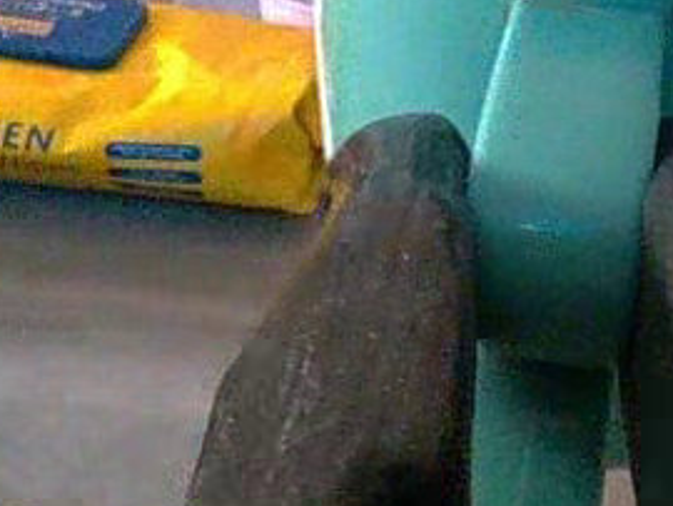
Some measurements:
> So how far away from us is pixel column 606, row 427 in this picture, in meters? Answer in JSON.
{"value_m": 0.090}
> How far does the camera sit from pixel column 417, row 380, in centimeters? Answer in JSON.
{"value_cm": 6.2}
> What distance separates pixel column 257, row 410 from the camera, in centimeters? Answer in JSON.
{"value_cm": 6.4}
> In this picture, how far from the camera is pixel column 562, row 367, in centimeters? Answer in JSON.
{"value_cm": 8.6}
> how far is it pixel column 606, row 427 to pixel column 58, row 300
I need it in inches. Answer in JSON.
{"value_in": 11.2}
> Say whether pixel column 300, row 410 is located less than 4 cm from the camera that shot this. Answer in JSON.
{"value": false}
